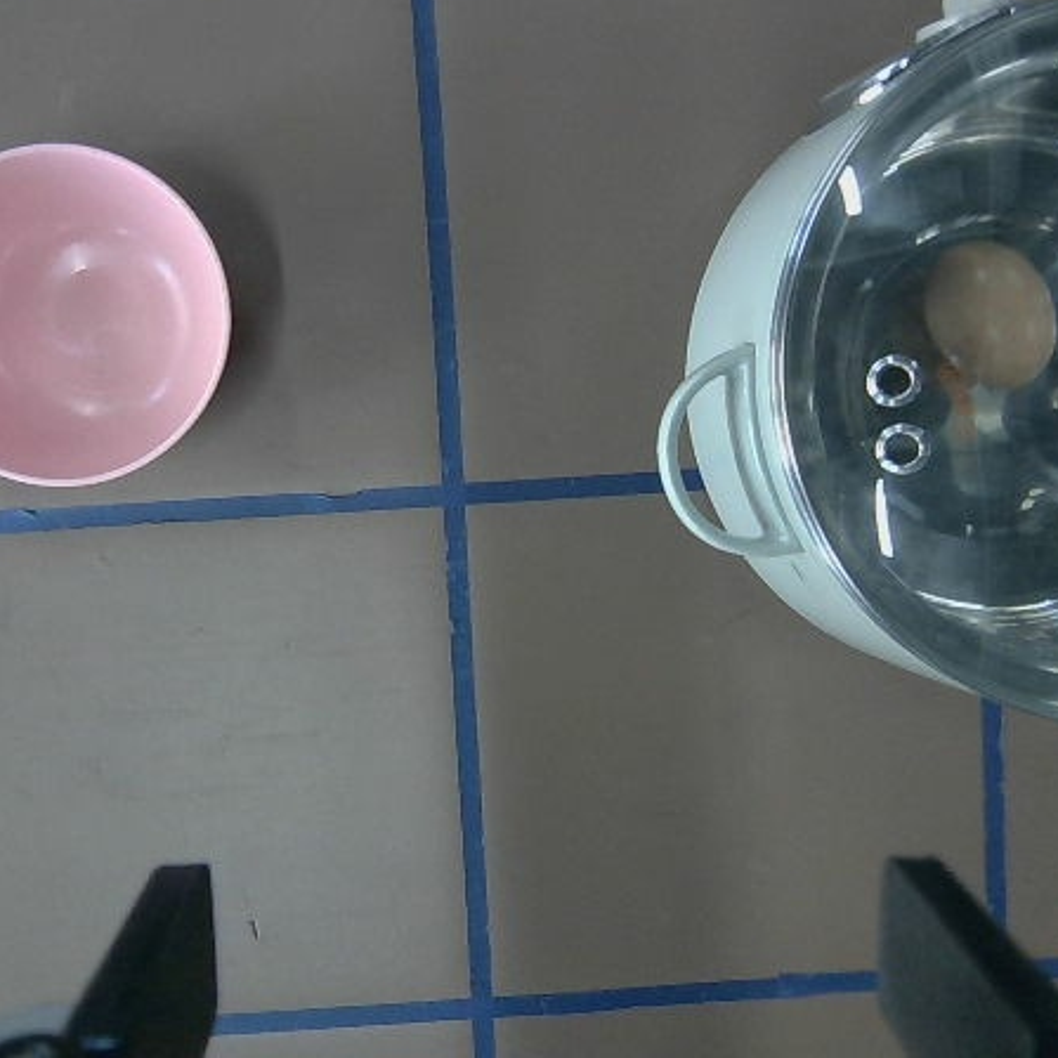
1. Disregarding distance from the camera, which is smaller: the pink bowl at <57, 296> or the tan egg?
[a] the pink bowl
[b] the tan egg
b
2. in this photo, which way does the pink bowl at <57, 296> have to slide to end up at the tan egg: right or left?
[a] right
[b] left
a
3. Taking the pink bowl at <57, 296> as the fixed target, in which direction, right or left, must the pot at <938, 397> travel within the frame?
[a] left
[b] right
a
